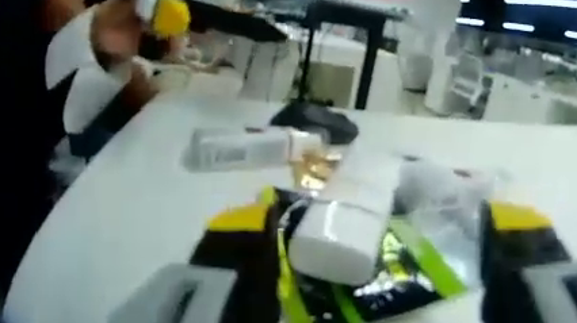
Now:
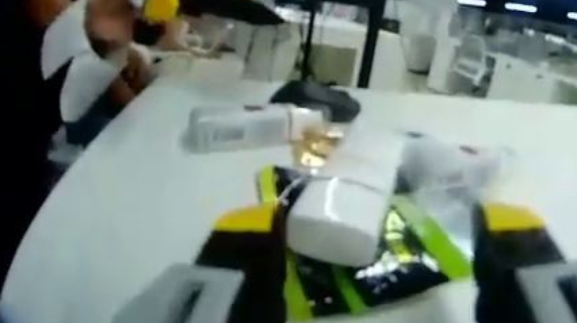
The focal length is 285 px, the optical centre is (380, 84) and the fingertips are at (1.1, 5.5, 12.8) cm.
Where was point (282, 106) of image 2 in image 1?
[282, 128]
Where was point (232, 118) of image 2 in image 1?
[233, 139]
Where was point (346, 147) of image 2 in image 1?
[344, 170]
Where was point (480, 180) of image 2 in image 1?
[474, 202]
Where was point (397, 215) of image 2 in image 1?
[393, 237]
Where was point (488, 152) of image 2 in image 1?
[482, 175]
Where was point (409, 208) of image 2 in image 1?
[405, 230]
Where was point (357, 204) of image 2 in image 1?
[356, 226]
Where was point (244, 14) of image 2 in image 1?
[245, 30]
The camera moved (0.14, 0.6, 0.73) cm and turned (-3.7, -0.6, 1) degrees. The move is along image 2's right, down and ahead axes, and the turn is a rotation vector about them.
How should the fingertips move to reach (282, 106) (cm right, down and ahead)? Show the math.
Match in image 1: (282, 128)
Lens distortion: small
Without the rotation = (282, 128) rotated by (3.7, 0.6, -1) degrees = (287, 111)
Shift in x = 287 - 282 = 5 px, too small to triangulate
Depth ~ 23.3 cm
Right of the camera ~ -8.4 cm
Down from the camera ~ 1.9 cm
From the fingertips = (right, down, depth) - fingertips = (-8.4, 1.9, 23.3) - (1.1, 5.5, 12.8) = (-9.5, -3.6, 10.5) cm
Is that point where the fingertips would close? no
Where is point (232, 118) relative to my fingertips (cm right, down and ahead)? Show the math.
Match in image 1: (233, 139)
Lens distortion: too large to triangulate
Depth ~ 19.4 cm
Right of the camera ~ -11.2 cm
Down from the camera ~ 2.6 cm
From the fingertips = (right, down, depth) - fingertips = (-11.2, 2.6, 19.4) - (1.1, 5.5, 12.8) = (-12.3, -2.9, 6.6) cm
Is that point where the fingertips would close? no
